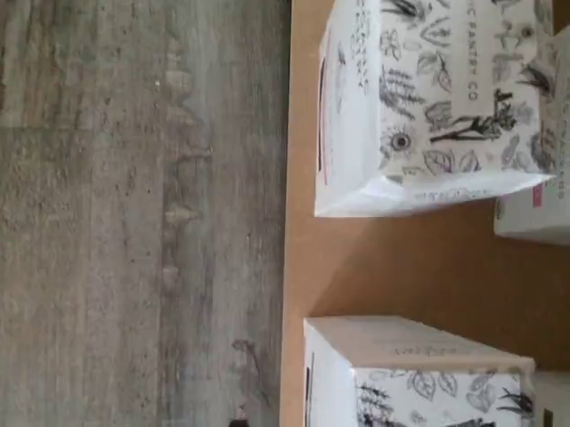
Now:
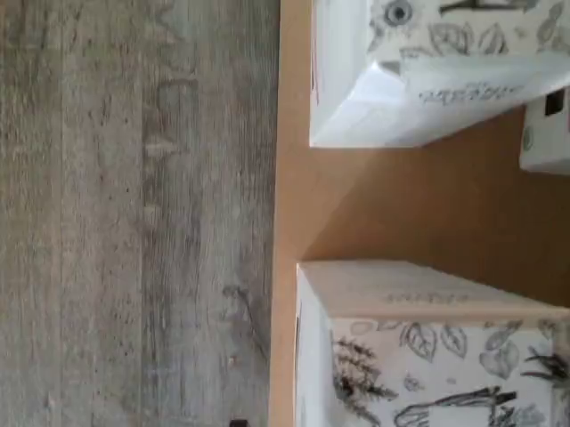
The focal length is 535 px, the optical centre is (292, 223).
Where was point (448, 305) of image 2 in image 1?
[442, 357]
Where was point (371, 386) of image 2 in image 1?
[387, 420]
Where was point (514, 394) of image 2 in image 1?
[492, 424]
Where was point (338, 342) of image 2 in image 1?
[361, 387]
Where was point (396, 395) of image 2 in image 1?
out of view
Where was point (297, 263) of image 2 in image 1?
[305, 319]
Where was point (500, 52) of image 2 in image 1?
[475, 170]
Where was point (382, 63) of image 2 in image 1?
[389, 177]
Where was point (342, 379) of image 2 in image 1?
[364, 415]
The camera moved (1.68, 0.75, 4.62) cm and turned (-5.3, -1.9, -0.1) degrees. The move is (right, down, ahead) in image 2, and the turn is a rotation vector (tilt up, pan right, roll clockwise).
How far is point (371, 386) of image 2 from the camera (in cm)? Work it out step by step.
Same point in image 1: (387, 420)
Lens distortion: small
Corrected for the turn = (387, 420) rotated by (5.3, 1.9, 0.1) degrees = (402, 367)
Disparity in x = 402 − 371 = 31 px
Pixels from centre = 402 − 292 = 110 px
Depth = (focal length × move right − pixels from centre × move ahead) / disparity = (535 × 1.68 − 110 × 4.62) / 31 = (898.8 − 508.2) / 31 = 390.6 / 31 = 12.6 cm
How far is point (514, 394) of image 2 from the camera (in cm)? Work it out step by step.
Same point in image 1: (492, 424)
Lens distortion: small
Corrected for the turn = (492, 424) rotated by (5.3, 1.9, 0.1) degrees = (506, 372)
Disparity in y = 372 − 394 = -22 px
Pixels from centre = 372 − 223 = 149 px
Depth = (focal length × move down − pixels from centre × move ahead) / disparity = (535 × 0.75 − 149 × 4.62) / (-22) = (401.25 − 688.38) / (-22) = -287.13 / (-22) = 13.1 cm
